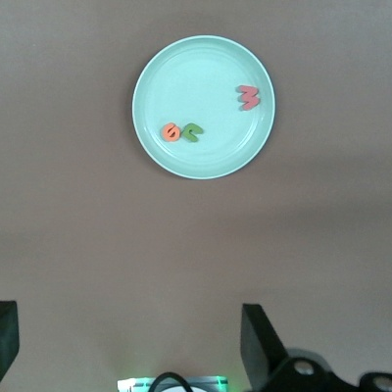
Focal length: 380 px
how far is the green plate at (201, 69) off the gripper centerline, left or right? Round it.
Right by 3 inches.
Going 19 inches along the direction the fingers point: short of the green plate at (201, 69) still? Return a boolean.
False
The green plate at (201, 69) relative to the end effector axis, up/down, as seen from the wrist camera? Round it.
Up by 6 inches.
